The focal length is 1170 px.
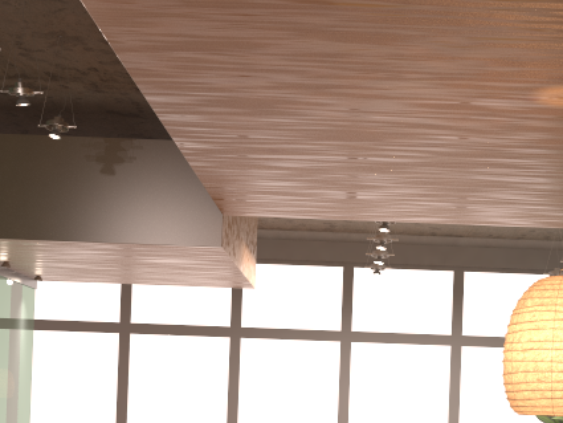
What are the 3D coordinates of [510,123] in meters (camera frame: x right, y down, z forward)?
(0.82, -0.31, 4.22)

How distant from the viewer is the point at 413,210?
6040 mm

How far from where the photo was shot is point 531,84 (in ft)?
12.2

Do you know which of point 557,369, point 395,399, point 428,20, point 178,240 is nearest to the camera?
point 428,20

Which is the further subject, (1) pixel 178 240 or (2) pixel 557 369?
(1) pixel 178 240

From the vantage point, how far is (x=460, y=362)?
1061 cm

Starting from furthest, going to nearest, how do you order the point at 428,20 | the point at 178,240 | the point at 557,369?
the point at 178,240, the point at 557,369, the point at 428,20

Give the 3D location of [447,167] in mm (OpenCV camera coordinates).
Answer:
(700, -182, 4995)

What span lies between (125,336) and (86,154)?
14.8 ft

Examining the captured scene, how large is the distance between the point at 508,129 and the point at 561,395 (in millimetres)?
1167

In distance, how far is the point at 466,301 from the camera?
10717 millimetres

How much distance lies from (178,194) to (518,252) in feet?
16.5

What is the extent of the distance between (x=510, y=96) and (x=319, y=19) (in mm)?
902

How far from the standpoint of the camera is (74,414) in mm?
10761

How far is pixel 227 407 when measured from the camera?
10683mm

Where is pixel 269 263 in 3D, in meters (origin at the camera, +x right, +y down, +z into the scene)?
(-0.11, 0.48, 10.88)

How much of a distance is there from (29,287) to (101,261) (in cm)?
135

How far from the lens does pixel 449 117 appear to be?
4.18 metres

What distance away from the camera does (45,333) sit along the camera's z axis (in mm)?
10901

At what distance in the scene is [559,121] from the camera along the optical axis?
4.15 metres

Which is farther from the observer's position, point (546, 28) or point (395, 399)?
point (395, 399)

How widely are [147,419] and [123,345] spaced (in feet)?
2.35

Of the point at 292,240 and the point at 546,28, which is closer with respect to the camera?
the point at 546,28
